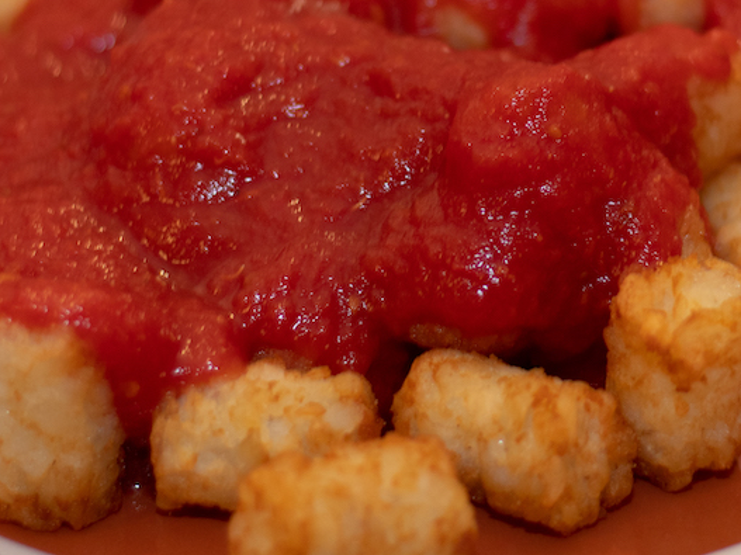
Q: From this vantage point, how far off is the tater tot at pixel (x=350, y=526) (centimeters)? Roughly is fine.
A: 30 centimeters.
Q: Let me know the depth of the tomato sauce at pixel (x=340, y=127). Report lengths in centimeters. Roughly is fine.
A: 34 centimeters.
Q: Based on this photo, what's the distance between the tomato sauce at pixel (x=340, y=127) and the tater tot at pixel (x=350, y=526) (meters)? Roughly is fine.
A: 0.07 meters.
